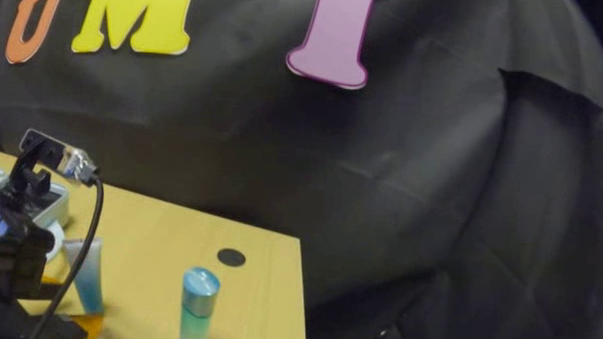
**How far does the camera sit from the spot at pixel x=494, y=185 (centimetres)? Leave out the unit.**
71.4

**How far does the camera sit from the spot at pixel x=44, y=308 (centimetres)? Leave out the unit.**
32.4

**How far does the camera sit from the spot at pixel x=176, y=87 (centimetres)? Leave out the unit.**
66.3

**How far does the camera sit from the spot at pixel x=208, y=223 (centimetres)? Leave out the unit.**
71.3

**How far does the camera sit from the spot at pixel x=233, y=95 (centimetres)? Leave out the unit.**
67.3

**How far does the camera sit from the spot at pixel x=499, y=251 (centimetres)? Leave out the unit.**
63.2

